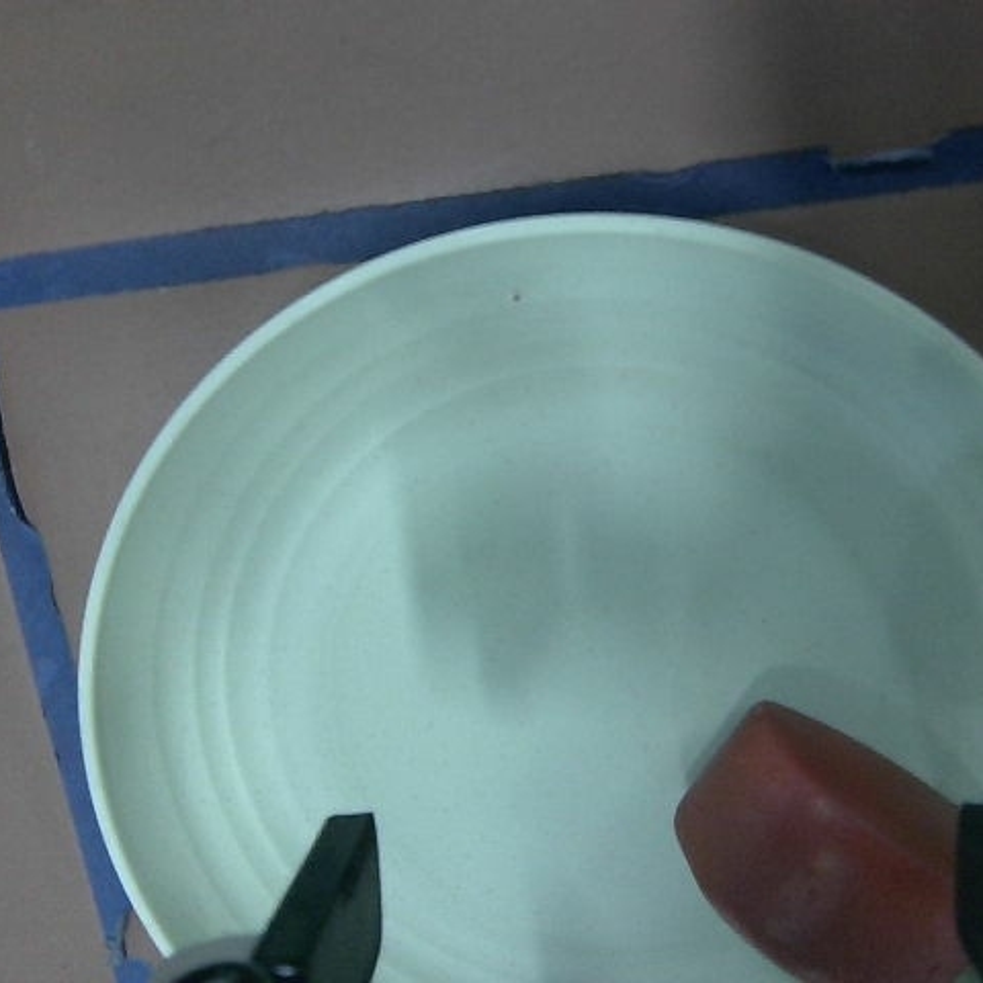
Is the bun @ [828, 863] leftwards compared to the claw? No.
How far must I push the gripper forward so the fingertips line up with the bun @ [828, 863] (centimeters)? 1.3
